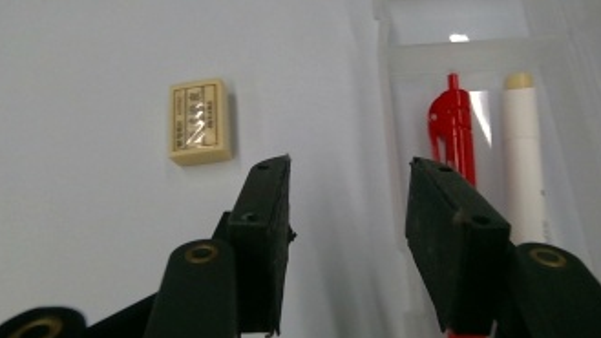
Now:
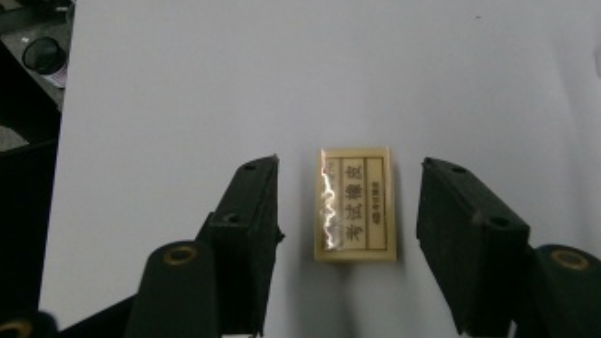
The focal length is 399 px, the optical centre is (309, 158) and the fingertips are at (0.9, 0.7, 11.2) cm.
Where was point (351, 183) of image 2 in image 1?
[192, 104]
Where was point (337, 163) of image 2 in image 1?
[182, 93]
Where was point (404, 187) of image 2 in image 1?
[241, 108]
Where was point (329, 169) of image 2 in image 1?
[177, 97]
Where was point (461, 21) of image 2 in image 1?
out of view
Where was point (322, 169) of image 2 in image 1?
[172, 97]
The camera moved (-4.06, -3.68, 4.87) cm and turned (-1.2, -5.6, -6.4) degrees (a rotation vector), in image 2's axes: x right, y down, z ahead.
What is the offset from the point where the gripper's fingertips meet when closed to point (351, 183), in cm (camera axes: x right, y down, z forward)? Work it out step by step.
Same point in image 1: (192, 104)
Lens distortion: small
With the camera's turn undone = (192, 104) rotated by (1.2, 5.6, 6.4) degrees = (240, 86)
Parallax in x = 240 - 351 = -111 px
Pixels from centre = 240 - 309 = -69 px
Depth = (focal length * move right - pixels from centre * move ahead) / parallax = (399 * (-4.06) - (-69) * 4.87) / (-111) = (-1619.94 - (-336.03)) / (-111) = -1283.91 / (-111) = 11.6 cm
Right of the camera = (x - centre x) * depth / focal length = (351 - 309) * 11.6 / 399 = 1.2 cm
Down from the camera = (y - centre y) * depth / focal length = (183 - 158) * 11.6 / 399 = 0.7 cm
From the fingertips = (right, down, depth) - fingertips = (1.2, 0.7, 11.6) - (0.9, 0.7, 11.2) = (0.3, 0.0, 0.4) cm
Between the fingers? yes
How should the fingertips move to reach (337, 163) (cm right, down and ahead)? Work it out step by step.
Same point in image 1: (182, 93)
Lens distortion: small
With the camera's turn undone = (182, 93) rotated by (1.2, 5.6, 6.4) degrees = (232, 75)
Parallax in x = 232 - 337 = -105 px
Pixels from centre = 232 - 309 = -77 px
Depth = (focal length * move right - pixels from centre * move ahead) / parallax = (399 * (-4.06) - (-77) * 4.87) / (-105) = (-1619.94 - (-374.99)) / (-105) = -1244.95 / (-105) = 11.9 cm
Right of the camera = (x - centre x) * depth / focal length = (337 - 309) * 11.9 / 399 = 0.8 cm
Down from the camera = (y - centre y) * depth / focal length = (163 - 158) * 11.9 / 399 = 0.1 cm
From the fingertips = (right, down, depth) - fingertips = (0.8, 0.1, 11.9) - (0.9, 0.7, 11.2) = (-0.1, -0.6, 0.7) cm
Between the fingers? maybe
